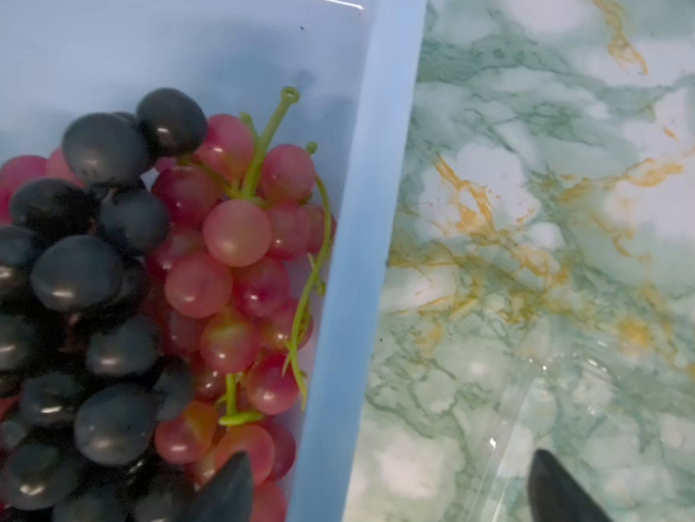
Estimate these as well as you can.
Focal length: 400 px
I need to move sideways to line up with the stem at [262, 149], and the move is 40 millimeters left.
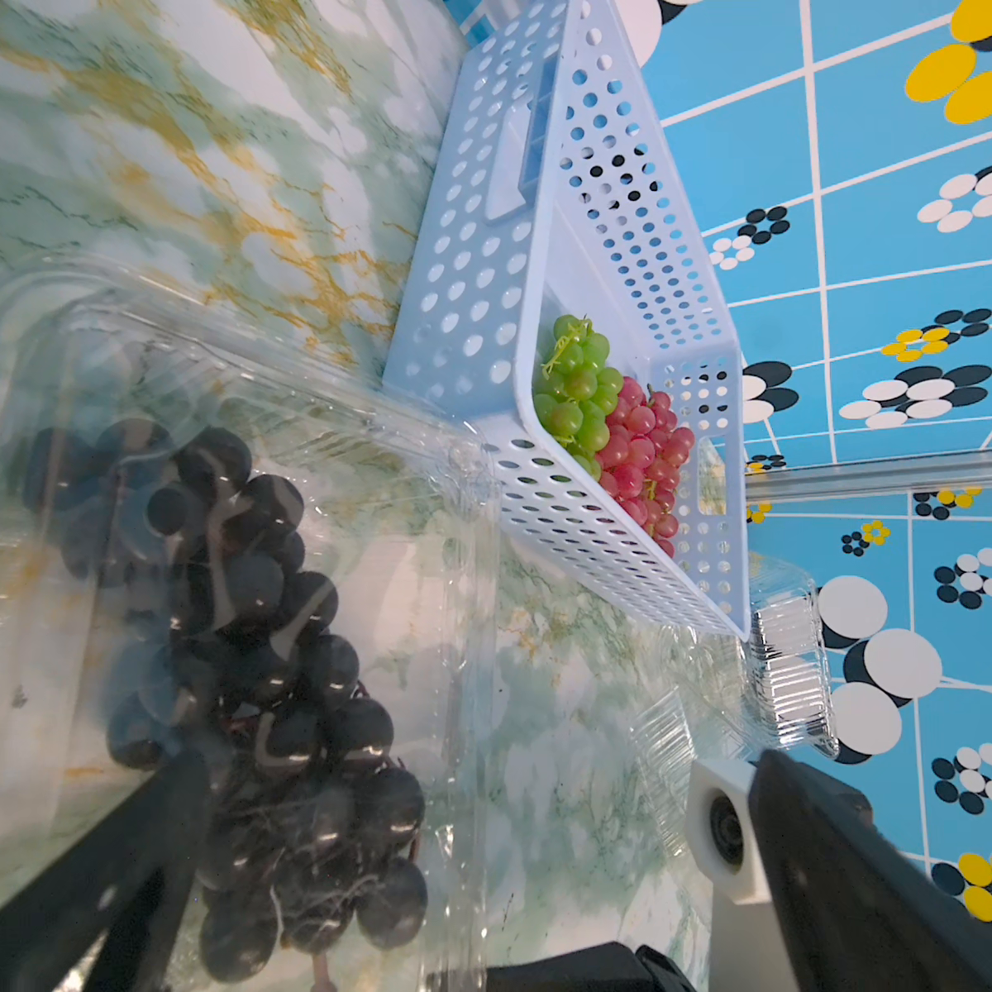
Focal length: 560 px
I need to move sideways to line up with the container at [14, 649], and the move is 109 millimeters left.
